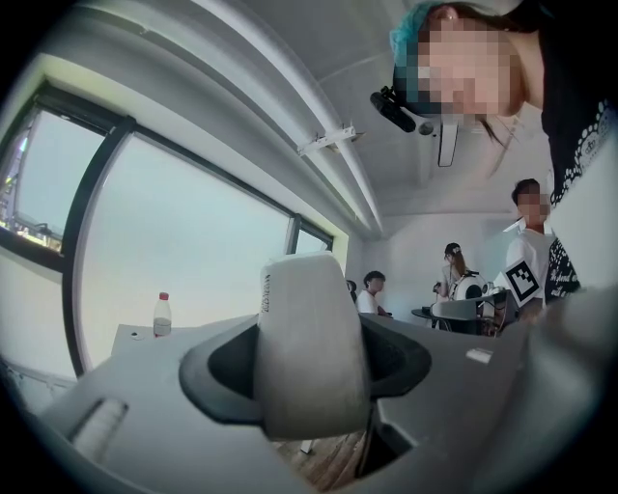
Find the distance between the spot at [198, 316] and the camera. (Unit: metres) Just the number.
0.841
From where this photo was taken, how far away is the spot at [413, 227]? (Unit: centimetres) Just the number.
248.8
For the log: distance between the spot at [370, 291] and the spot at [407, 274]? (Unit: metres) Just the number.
1.317
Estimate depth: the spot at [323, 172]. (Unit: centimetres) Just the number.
116.5
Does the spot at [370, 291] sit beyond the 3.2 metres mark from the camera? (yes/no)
no
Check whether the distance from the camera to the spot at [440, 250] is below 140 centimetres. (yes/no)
no
